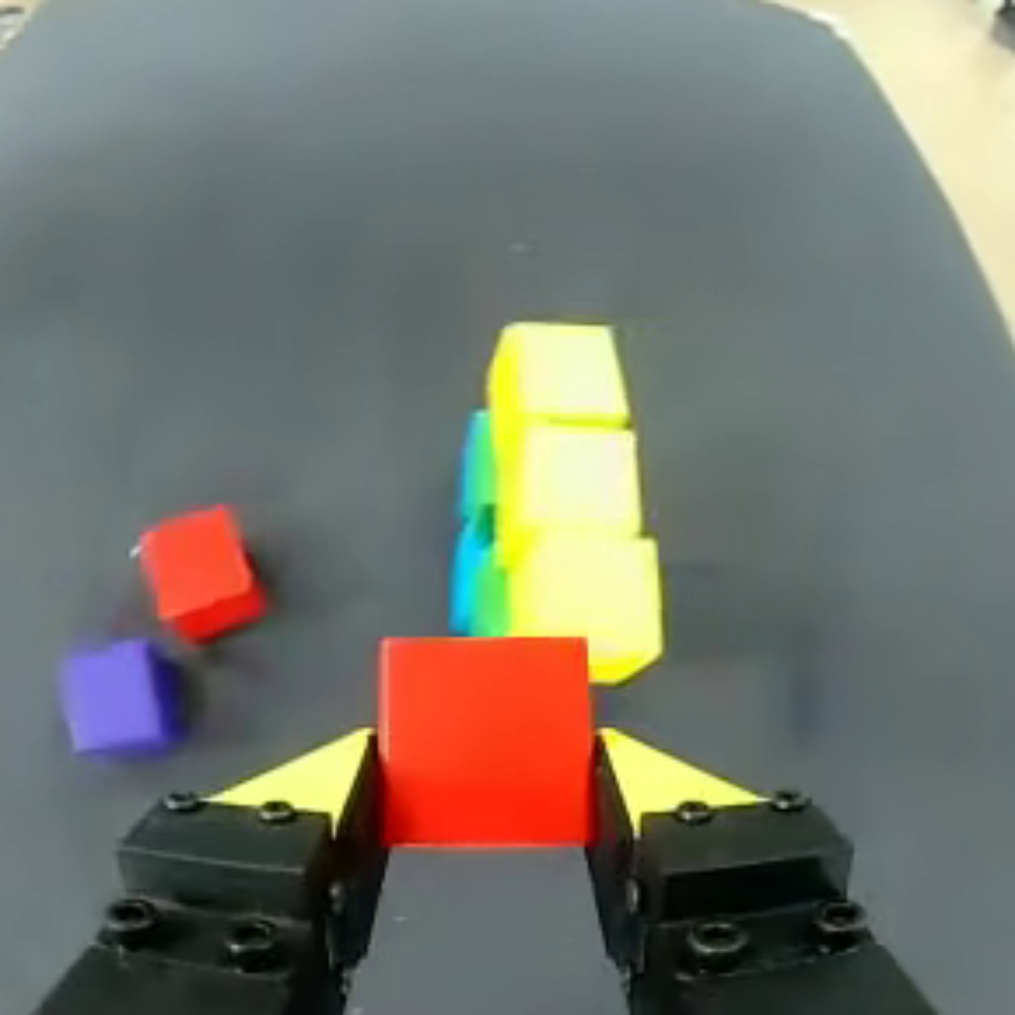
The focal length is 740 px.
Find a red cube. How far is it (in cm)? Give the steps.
Position in the image: (484, 740)
Edges: (376, 743), (593, 743)
Apparent size = 593 - 376 = 217 px
True size ≈ 3.1 cm
Distance from the camera = focal length * true size / apparent size = 740 * 3.1 / 217 = 10.6 cm
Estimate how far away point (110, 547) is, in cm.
23.9
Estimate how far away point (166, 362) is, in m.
0.277
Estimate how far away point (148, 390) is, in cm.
26.9
